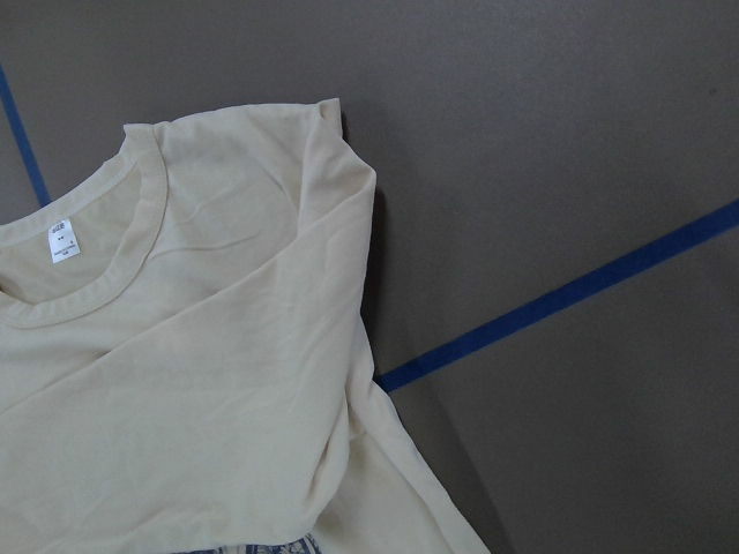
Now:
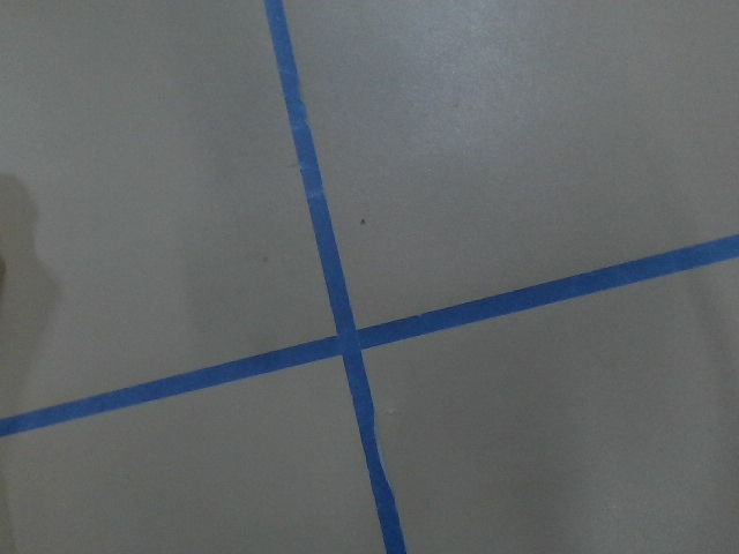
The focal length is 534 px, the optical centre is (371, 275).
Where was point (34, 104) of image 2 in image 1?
[363, 23]
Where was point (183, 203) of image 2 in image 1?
[579, 65]
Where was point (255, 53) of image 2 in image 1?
out of view
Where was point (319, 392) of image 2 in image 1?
out of view
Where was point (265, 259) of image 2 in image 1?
[708, 92]
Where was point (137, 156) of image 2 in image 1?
[506, 34]
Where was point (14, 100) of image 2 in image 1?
[339, 27]
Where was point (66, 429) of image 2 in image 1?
[507, 345]
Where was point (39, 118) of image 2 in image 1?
[374, 34]
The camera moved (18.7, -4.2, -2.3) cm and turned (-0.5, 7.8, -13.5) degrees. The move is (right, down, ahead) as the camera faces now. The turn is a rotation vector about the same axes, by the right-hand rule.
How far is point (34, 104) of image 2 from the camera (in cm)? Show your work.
In image 1: (363, 23)
Lens distortion: small
With the camera's turn undone = (363, 23) rotated by (0.5, -7.8, 13.5) degrees = (351, 13)
Shift in x = 351 - 34 = 317 px
Pixels from centre = 351 - 371 = -20 px
Depth = (focal length × move right - pixels from centre × move ahead) / shift = (534 × 18.7 - (-20) × (-2.3)) / 317 = (9985.8 - 46) / 317 = 9939.8 / 317 = 31.4 cm
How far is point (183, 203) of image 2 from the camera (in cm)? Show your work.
In image 1: (579, 65)
Lens distortion: small
With the camera's turn undone = (579, 65) rotated by (0.5, -7.8, 13.5) degrees = (541, 113)
Shift in x = 541 - 183 = 358 px
Pixels from centre = 541 - 371 = 170 px
Depth = (focal length × move right - pixels from centre × move ahead) / shift = (534 × 18.7 - 170 × (-2.3)) / 358 = (9985.8 - (-391)) / 358 = 10376.8 / 358 = 29.0 cm
